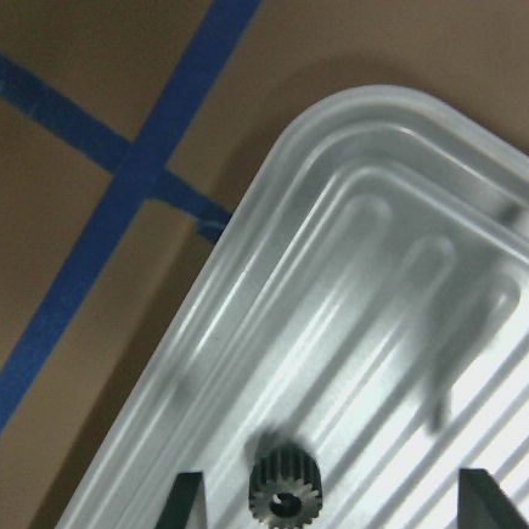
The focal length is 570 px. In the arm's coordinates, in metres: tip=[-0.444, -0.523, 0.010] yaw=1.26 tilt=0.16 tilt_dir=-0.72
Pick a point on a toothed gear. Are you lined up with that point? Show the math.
Toothed gear: pixel (283, 489)
Spot straight below the gripper: (329, 476)
Offset right in the image: about -0.013 m
Offset up in the image: about 0.000 m
Image right, in the arm's axes = (cos(yaw), sin(yaw)) = (cos(1.26), sin(1.26)) = (0.306, 0.952)
Image up, in the arm's axes = (-sin(yaw), cos(yaw)) = (-0.952, 0.306)
Move = offset right * image right + offset up * image up = -0.013 * (0.306, 0.952) + 0.000 * (-0.952, 0.306) = (-0.004, -0.012) m
Goal = tip + move = (-0.444, -0.523) + (-0.004, -0.012) = (-0.448, -0.535) m
Distance to move = sqrt((-0.004)^2 + (-0.012)^2) = 0.013 m
Lined up (within 0.02 m)? 0.013 < 0.02, so yes
